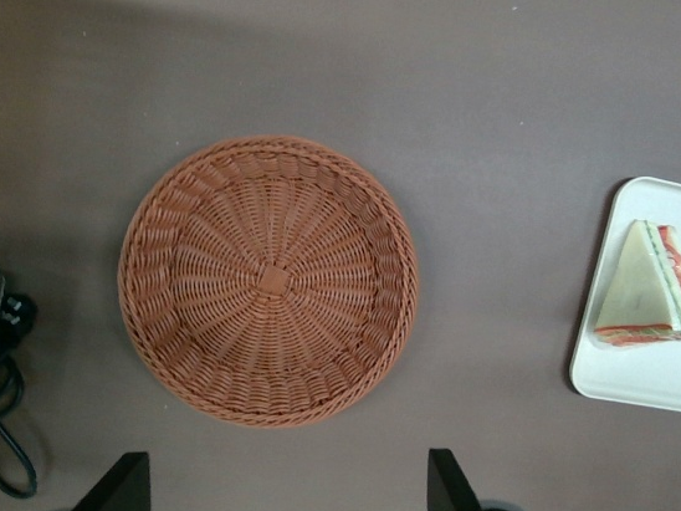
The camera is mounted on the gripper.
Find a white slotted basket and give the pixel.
No white slotted basket in view, so I can't say.
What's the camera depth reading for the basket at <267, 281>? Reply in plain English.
The basket at <267, 281> sits about 20.4in away.
